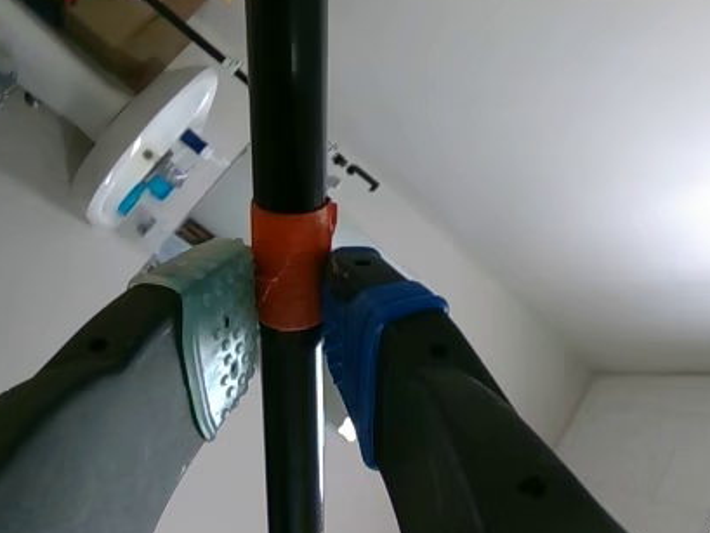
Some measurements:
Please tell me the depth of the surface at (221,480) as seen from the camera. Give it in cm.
Estimated at 217.9 centimetres.
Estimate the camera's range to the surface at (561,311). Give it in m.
I'd estimate 2.481 metres.
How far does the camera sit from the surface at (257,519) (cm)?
Maybe 219.9 centimetres.
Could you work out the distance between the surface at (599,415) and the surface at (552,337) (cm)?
Around 33.7 centimetres, point to point.
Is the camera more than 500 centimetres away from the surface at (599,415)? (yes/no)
no
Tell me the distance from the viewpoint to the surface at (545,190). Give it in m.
Roughly 1.927 metres.
